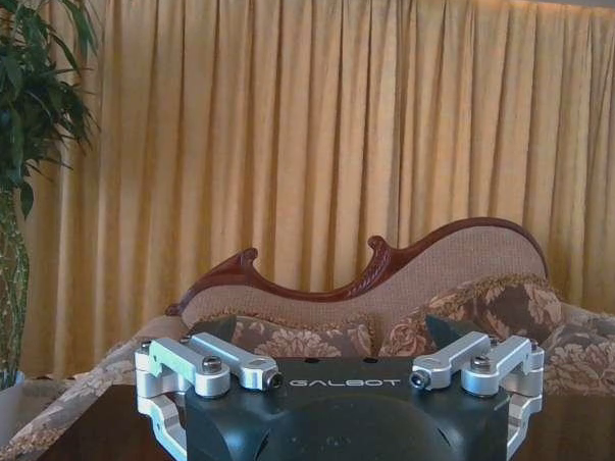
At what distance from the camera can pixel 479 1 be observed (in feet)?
7.575

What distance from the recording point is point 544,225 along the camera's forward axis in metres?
2.380

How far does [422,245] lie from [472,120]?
100.2 centimetres

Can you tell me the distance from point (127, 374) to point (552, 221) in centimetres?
239.4

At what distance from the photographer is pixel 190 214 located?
7.360 feet

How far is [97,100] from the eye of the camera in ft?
7.077

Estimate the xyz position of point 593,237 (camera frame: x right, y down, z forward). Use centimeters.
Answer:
(174.4, 4.1, 241.7)

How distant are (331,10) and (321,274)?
4.873 ft

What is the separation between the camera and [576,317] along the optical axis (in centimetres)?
151.5

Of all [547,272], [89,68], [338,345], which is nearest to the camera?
[338,345]

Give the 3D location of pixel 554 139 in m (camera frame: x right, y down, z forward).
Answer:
(1.467, -0.543, 2.355)

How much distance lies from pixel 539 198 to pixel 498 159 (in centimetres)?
33.9

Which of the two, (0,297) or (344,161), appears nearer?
(0,297)

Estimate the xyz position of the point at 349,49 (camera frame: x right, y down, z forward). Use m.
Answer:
(0.234, -1.013, 2.234)

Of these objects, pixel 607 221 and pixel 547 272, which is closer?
pixel 547 272

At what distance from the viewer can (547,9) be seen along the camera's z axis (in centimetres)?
232.9

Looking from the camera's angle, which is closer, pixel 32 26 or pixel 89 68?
pixel 32 26

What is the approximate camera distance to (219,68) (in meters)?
2.204

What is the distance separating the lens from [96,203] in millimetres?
2189

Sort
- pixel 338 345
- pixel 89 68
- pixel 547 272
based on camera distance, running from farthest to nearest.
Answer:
pixel 89 68, pixel 547 272, pixel 338 345

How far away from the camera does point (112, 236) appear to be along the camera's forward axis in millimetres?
2204

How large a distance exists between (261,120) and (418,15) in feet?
3.573

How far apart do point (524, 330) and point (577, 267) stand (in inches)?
46.37
